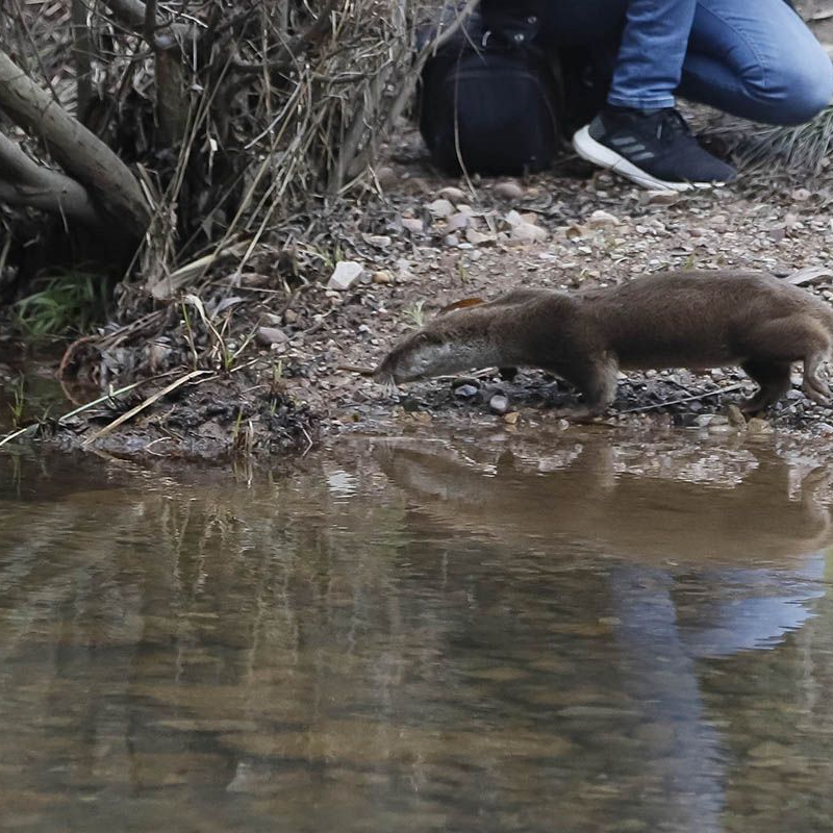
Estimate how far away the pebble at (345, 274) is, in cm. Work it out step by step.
Edges: (326, 288), (362, 265)
Physical size: about 14.1 cm
Size in pixels = sqrt((362 - 326)^2 + (288 - 265)^2) = 43 px
Focal length: about 3070 px
Depth = focal length * physical size / size in pixels = 3070 * 14.1 / 43 = 1006.7 cm
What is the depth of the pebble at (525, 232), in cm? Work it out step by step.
Edges: (511, 228), (546, 239)
Physical size: about 12.9 cm
Size in pixels = sqrt((546 - 511)^2 + (239 - 228)^2) = 37 px
Depth = focal length * physical size / size in pixels = 3070 * 12.9 / 37 = 1070.4 cm
